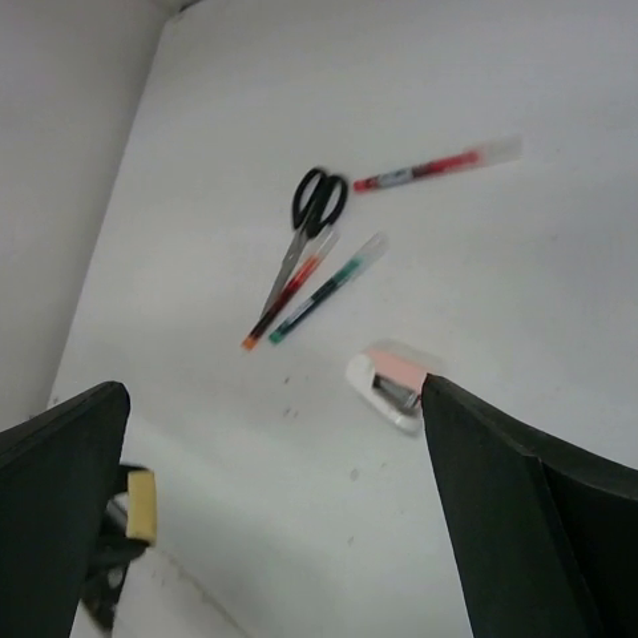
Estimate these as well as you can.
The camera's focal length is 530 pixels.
Query: Would pushing the green pen at (374,249) toward the gripper mean moving it rightward in the camera's view?
Result: no
Query: In the horizontal range covered by the red pen at (497,152) and the scissors, is the scissors at the right or left end?
Result: left
Query: Asked to hand over the left-hand one of the two as seen in the picture, which would you give, the red pen at (497,152) or the scissors?
Result: the scissors
